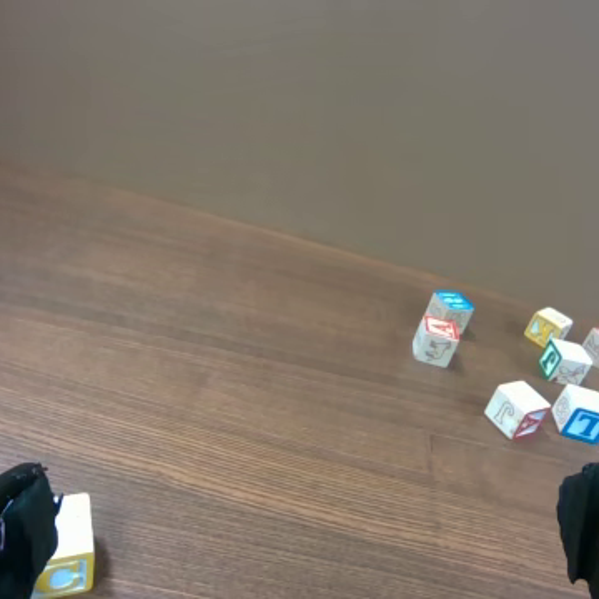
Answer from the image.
<question>how far left-right is the green-faced cube at (x=566, y=363) relative to the hand
[cm]</question>
<answer>right: 22.0</answer>
<question>How much farther forward along the gripper's axis is the green-faced cube at (x=566, y=363) than the fingertips in cm? Just the number.</question>
<answer>33.3</answer>
